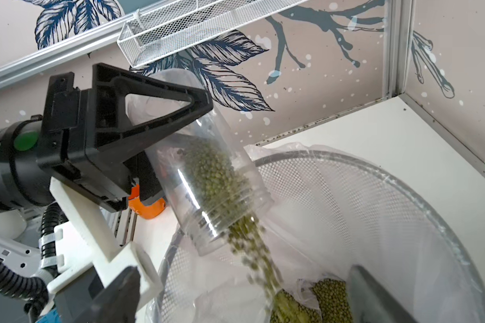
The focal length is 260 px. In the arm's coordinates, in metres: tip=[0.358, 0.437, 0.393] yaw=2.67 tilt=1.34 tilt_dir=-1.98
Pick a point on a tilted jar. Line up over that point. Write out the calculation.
Tilted jar: pixel (189, 158)
Spot straight below the gripper: below the picture
Error right in the picture ≈ -0.041 m
Error up in the picture ≈ 0.083 m
Picture right, in the arm's axes = (cos(yaw), sin(yaw)) = (cos(2.67), sin(2.67)) = (-0.891, 0.454)
Picture up, in the arm's axes = (-sin(yaw), cos(yaw)) = (-0.454, -0.891)
Move = error right × picture right + error up × picture up = -0.041 × (-0.891, 0.454) + 0.083 × (-0.454, -0.891) = (-0.001, -0.093) m
New position = tip + move = (0.358, 0.437) + (-0.001, -0.093) = (0.357, 0.344) m
Length of the move = √((-0.001)² + (-0.093)²) = 0.093 m
Lined up before the move (within 0.02 m)? 0.093 ≥ 0.02, so no
